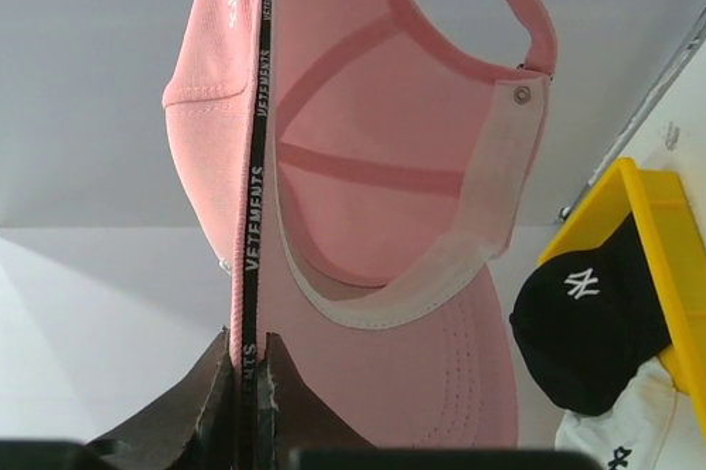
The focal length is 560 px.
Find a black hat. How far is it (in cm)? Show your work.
Position in the image: (586, 320)
Endpoints: (559, 254), (629, 379)
Size in the image = √((629 − 559)² + (379 − 254)²) = 143 px
Physical size ≈ 16.8 cm
Distance = focal length × physical size / size in the image = 560 × 16.8 / 143 = 65.8 cm
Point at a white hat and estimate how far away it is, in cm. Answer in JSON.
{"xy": [645, 440], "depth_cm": 54.7}
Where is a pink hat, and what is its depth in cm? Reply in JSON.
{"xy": [353, 155], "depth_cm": 23.6}
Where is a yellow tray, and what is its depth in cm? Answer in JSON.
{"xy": [651, 194], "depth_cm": 57.1}
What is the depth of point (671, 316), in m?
0.511
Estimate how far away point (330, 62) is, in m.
0.223
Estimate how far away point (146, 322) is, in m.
0.865
